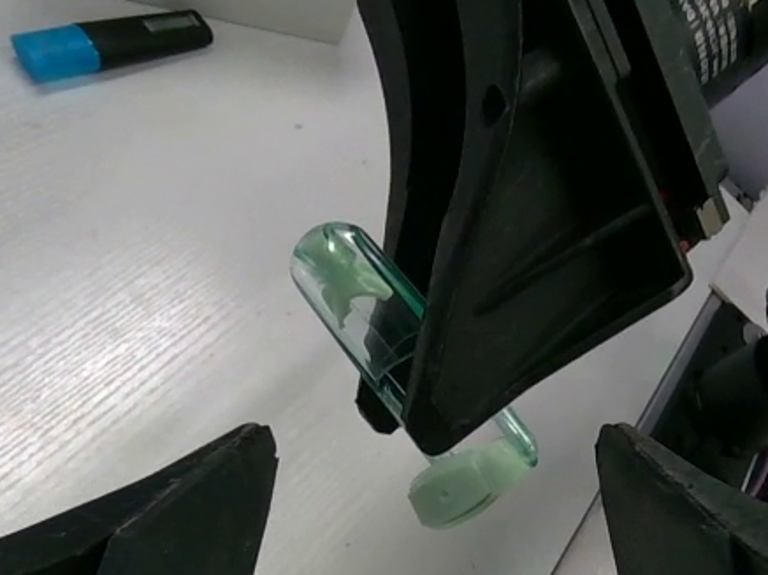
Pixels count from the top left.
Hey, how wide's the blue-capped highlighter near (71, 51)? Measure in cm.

2.5 cm

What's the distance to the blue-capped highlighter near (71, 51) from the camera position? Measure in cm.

34.5 cm

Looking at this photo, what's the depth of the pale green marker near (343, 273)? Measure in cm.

16.0 cm

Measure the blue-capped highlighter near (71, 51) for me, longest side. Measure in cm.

10.3 cm

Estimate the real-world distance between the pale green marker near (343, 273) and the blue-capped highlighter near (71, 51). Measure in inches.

11.2 in

